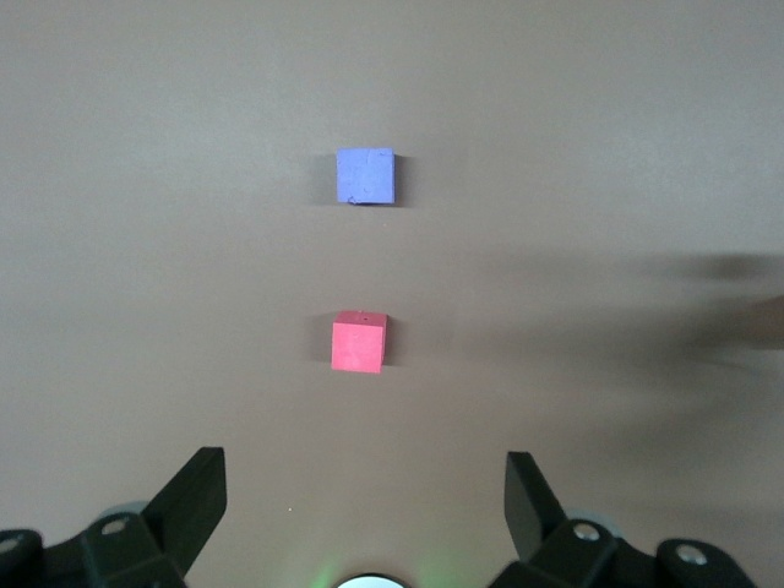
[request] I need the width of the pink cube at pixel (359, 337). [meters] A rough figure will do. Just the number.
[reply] 0.06
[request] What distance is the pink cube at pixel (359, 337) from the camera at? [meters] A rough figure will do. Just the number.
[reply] 0.57
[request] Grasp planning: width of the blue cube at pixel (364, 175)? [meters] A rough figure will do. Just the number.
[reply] 0.06
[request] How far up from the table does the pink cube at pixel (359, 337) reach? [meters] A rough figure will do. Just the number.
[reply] 0.06
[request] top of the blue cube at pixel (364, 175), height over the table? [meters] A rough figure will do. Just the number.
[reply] 0.06
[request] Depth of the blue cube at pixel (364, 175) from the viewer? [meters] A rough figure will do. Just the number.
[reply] 0.53
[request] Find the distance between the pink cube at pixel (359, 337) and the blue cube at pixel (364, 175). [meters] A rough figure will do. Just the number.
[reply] 0.19
